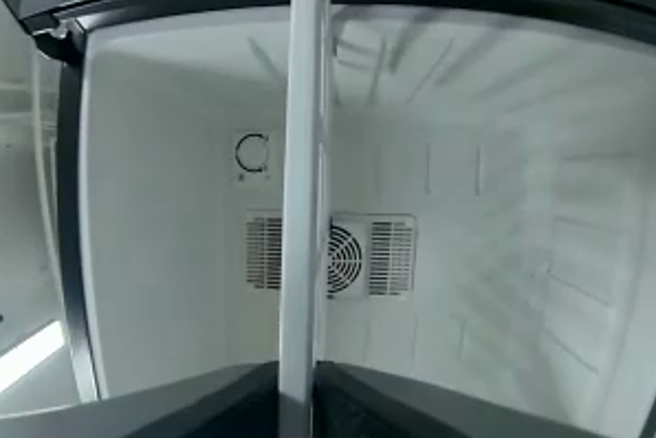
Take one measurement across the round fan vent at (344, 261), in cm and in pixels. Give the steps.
Real span ≈ 7.1 cm
Edges: (344, 230), (344, 289)
Apparent span = 289 - 230 = 59 px
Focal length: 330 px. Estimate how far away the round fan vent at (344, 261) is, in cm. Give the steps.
Distance from the camera = focal length * real span / apparent span = 330 * 7.1 / 59 = 39.7 cm
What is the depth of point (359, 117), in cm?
36.8
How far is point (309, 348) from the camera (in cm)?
9.8
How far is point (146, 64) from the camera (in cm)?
21.9
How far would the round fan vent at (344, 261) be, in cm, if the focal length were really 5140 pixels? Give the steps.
Distance from the camera = focal length * real span / apparent span = 5140 * 7.1 / 59 = 618.5 cm
